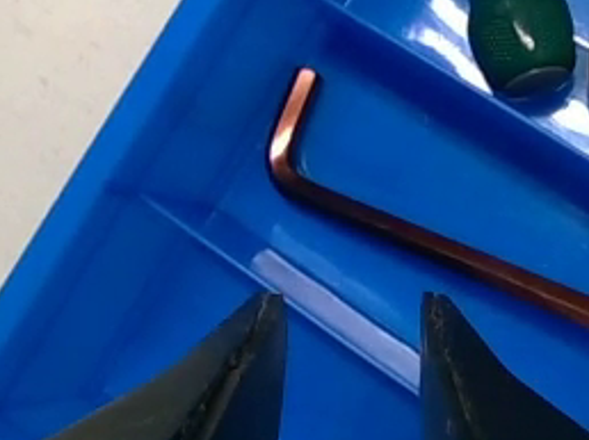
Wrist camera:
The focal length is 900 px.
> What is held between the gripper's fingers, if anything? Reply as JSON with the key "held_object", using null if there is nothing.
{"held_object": null}
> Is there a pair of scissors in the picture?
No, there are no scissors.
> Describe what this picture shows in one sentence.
Two black gripper fingers are open over a blue tray with compartments, where a copper-coloured L-shaped rod lies in one section and part of a dark green object is visible in another.
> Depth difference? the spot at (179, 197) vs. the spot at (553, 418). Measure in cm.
21.6 centimetres
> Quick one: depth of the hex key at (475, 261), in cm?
28.6 centimetres
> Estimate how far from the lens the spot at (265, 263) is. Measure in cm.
33.0 centimetres
